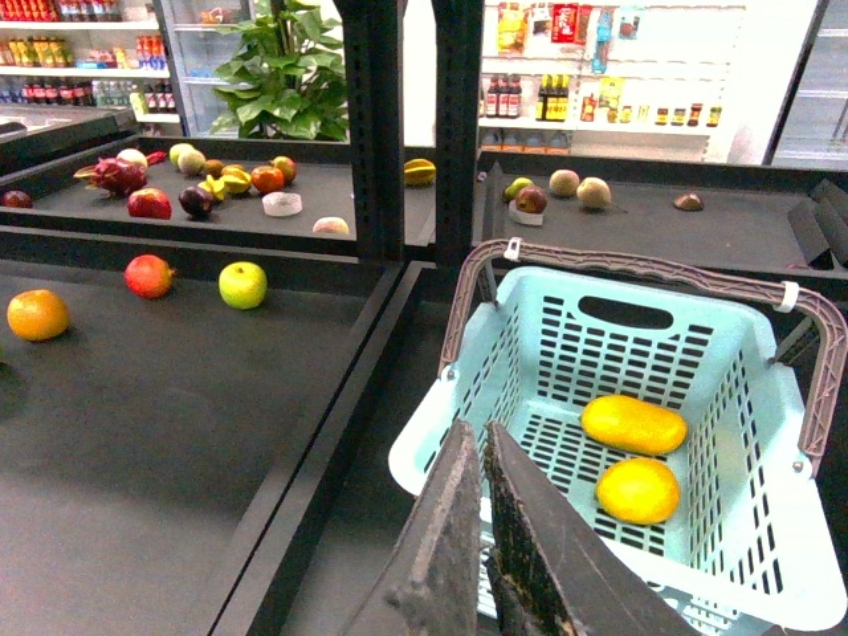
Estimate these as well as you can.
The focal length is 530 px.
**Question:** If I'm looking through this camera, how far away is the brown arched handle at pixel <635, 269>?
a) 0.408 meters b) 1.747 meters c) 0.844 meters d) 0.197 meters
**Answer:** a) 0.408 meters

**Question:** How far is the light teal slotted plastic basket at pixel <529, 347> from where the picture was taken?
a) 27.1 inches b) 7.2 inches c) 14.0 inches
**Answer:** a) 27.1 inches

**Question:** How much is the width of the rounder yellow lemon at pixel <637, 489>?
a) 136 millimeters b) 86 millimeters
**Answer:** b) 86 millimeters

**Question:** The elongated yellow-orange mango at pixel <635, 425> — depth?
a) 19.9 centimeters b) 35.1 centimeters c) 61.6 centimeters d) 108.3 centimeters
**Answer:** c) 61.6 centimeters

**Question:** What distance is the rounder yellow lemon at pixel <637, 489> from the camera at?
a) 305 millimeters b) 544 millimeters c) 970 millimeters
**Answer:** b) 544 millimeters

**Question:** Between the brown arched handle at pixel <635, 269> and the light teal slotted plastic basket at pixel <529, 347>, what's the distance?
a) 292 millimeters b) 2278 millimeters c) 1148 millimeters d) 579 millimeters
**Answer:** a) 292 millimeters

